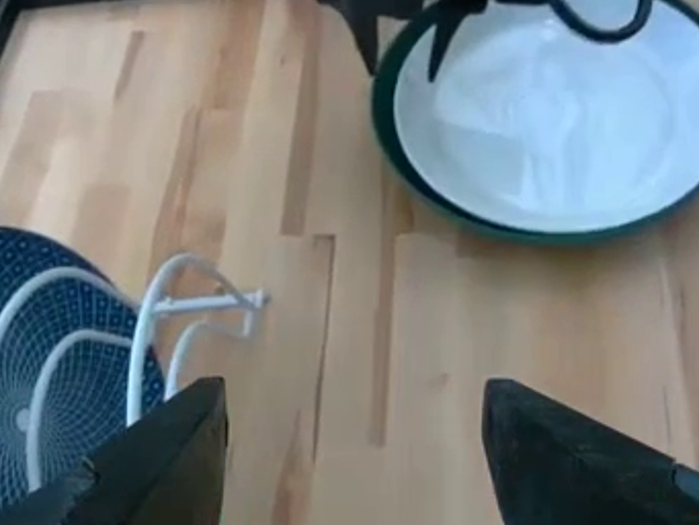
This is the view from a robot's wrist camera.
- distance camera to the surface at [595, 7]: 52.2 cm.
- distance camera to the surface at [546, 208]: 46.0 cm.
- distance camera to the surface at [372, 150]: 52.3 cm.
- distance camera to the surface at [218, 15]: 62.4 cm.
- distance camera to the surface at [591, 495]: 7.6 cm.
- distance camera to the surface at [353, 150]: 52.5 cm.
